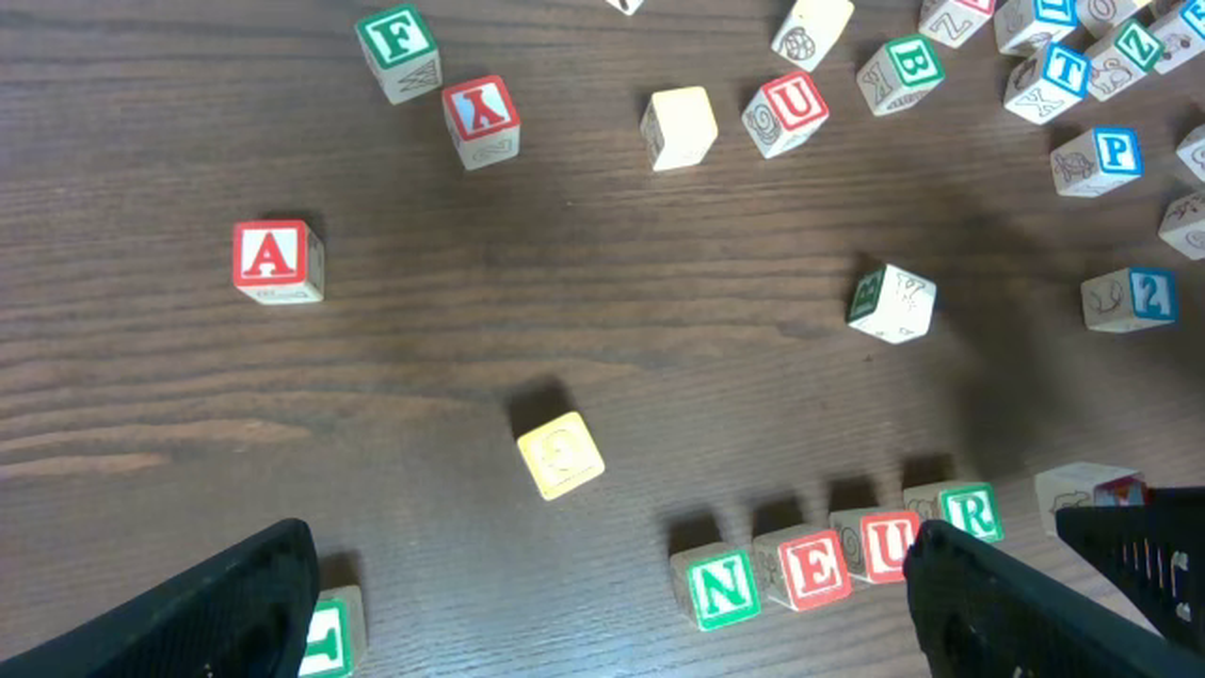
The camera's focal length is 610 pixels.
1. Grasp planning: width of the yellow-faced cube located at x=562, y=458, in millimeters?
Probably around 30 millimeters.
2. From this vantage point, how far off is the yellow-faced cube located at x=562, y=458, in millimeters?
I'd estimate 269 millimeters.
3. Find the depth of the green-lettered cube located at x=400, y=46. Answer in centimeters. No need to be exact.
29 centimeters from the camera.
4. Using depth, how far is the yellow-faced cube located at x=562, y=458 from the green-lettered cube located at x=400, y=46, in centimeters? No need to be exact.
Looks like 21 centimeters.
